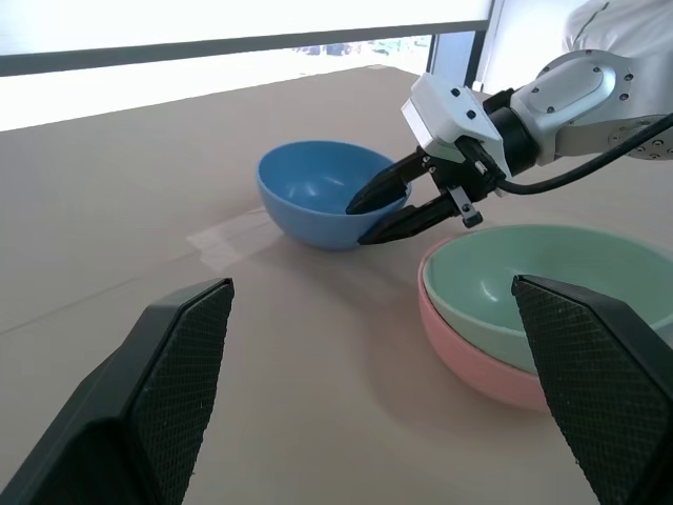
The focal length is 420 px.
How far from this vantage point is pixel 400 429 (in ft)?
0.75

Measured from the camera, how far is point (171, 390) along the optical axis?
6.7 centimetres

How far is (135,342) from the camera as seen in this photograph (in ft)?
0.22

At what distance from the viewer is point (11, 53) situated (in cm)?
69.1

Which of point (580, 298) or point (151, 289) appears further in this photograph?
point (151, 289)

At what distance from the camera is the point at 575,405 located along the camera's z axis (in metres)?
0.08

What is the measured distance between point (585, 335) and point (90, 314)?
31.8 cm

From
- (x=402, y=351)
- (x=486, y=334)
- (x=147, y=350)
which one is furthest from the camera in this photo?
(x=402, y=351)

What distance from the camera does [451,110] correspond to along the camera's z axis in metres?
0.25

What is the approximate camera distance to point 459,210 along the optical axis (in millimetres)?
301

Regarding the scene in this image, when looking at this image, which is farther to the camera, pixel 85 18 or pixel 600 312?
pixel 85 18

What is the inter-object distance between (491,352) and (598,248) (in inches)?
4.91

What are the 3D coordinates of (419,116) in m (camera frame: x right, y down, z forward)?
(0.054, -0.091, 0.273)

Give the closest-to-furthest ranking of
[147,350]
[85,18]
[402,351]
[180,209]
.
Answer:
[147,350] < [402,351] < [180,209] < [85,18]

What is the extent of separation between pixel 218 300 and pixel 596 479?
0.08 metres

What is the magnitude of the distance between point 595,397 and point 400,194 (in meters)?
0.27

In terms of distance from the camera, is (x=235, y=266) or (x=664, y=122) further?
(x=235, y=266)

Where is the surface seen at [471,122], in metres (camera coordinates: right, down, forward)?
(0.083, -0.082, 0.255)

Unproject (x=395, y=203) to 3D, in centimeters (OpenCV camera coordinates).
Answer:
(4.7, -4.1, 33.3)

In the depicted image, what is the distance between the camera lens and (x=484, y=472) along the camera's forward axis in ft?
0.69

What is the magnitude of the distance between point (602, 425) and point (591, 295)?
24 mm

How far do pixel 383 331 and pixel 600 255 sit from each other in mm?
154

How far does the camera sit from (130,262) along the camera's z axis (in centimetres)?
34.6
